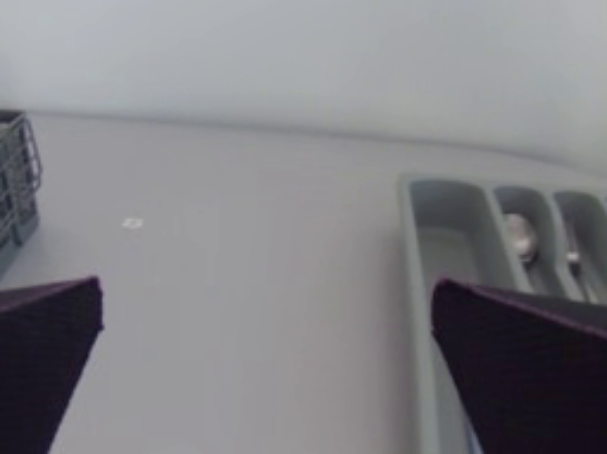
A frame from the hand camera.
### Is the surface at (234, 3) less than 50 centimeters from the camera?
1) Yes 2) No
2) No

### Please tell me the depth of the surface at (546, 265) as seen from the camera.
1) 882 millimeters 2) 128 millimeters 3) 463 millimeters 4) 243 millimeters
3) 463 millimeters

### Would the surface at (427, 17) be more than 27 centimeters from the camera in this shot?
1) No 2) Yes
2) Yes

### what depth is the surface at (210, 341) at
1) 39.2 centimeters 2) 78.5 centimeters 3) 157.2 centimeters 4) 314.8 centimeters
1) 39.2 centimeters

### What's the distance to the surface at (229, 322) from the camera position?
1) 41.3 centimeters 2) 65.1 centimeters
1) 41.3 centimeters

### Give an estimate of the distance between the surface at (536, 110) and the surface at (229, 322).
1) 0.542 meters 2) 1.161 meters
1) 0.542 meters

